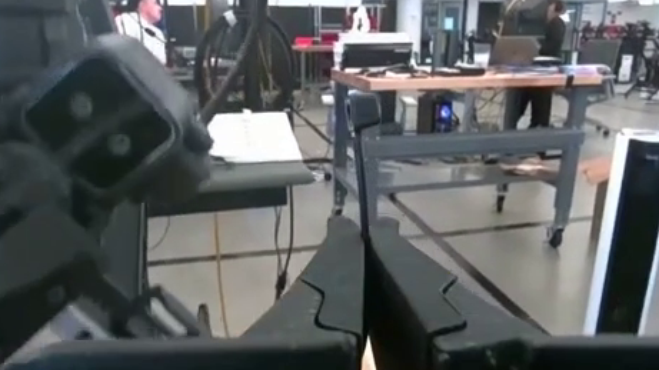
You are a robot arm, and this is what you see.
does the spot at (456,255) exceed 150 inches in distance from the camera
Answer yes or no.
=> No
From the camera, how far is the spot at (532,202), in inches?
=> 131.3 inches or so.
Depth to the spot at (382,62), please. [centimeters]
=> Somewhere near 234.4 centimeters.
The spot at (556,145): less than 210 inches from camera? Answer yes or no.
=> Yes
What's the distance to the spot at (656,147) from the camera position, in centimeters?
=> 132.9 centimeters.
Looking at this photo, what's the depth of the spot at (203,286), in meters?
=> Roughly 2.258 meters.
